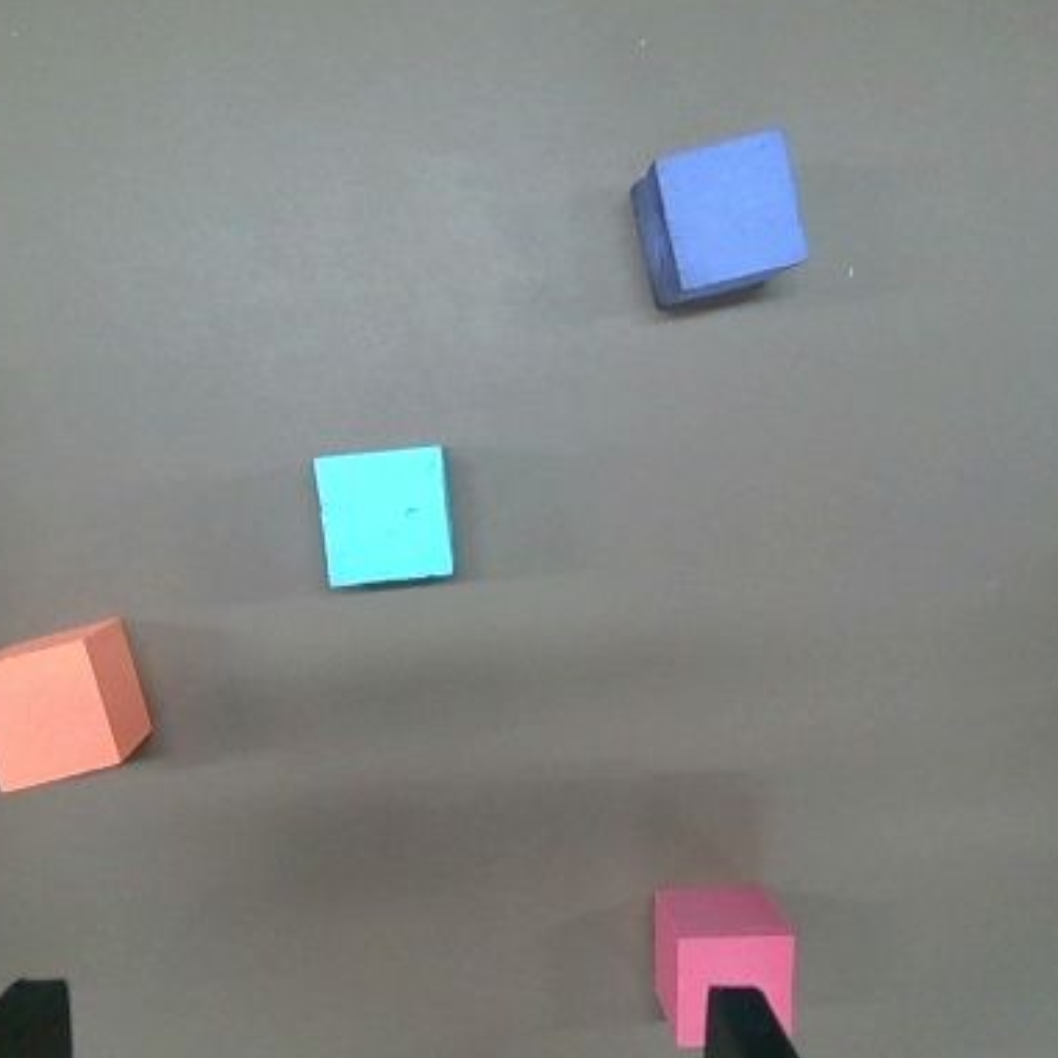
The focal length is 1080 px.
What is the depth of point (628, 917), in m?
0.590
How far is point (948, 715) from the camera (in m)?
0.576
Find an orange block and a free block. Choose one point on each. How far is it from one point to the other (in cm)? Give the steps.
Orange block: pixel (59, 709), depth ≈ 50.3 cm
Free block: pixel (720, 937), depth ≈ 53.3 cm
Offset across the image ≈ 33.7 cm
Depth offset = 53.3 - 50.3 = 3.0 cm
Total distance = sqrt(offset across the image^2 + depth offset^2) = sqrt(33.7^2 + 3.0^2) = 33.8 cm
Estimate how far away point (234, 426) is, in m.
0.544
